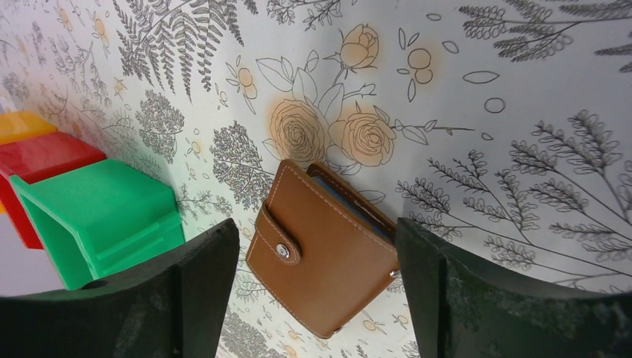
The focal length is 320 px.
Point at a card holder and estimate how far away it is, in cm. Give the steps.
Location: (321, 257)
Edges: (263, 202), (374, 296)
Size in the image = √((374 − 263)² + (296 − 202)²) = 145 px
Physical size ≈ 7.7 cm
Depth = focal length × physical size / size in the image = 320 × 7.7 / 145 = 17.0 cm
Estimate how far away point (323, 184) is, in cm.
16.8
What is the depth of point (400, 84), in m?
0.130
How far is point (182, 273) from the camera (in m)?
0.087
